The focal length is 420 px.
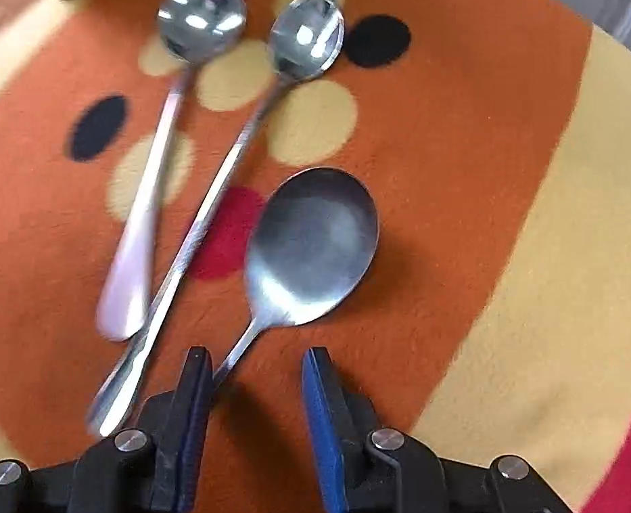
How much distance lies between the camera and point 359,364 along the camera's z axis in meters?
0.129

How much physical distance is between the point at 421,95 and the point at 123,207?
126mm

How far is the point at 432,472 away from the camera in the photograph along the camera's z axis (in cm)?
7.1

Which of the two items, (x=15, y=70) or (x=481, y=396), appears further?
(x=15, y=70)

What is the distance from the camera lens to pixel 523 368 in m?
0.126

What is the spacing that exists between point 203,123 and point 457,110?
0.335 feet

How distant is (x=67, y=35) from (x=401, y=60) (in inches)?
7.05

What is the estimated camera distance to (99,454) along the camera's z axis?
0.219ft

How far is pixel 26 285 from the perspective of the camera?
138 millimetres

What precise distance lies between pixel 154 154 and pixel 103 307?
62 millimetres

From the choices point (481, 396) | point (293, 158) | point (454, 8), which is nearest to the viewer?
point (481, 396)

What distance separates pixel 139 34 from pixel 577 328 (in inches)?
9.15

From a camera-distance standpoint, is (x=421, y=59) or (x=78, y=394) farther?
(x=421, y=59)

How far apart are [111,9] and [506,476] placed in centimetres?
26.1

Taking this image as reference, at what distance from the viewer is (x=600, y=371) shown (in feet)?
0.408

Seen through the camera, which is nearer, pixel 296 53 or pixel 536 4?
pixel 296 53

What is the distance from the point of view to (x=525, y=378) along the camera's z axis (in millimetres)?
125

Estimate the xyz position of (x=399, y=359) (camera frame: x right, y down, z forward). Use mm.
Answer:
(27, 33, 129)

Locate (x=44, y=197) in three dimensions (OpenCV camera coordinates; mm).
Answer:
(-114, -25, 149)

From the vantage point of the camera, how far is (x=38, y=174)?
0.153 metres

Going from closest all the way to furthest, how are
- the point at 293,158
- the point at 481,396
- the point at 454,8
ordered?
the point at 481,396 < the point at 293,158 < the point at 454,8

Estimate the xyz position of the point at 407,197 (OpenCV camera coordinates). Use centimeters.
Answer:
(3.3, -2.1, 14.4)

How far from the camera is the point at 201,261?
0.139 meters
